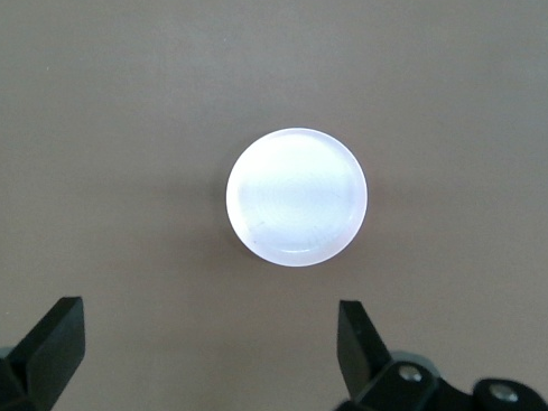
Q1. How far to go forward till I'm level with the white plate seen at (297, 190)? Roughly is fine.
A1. approx. 16 in

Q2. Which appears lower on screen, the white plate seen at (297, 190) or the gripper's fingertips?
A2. the gripper's fingertips

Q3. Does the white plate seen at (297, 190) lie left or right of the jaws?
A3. right

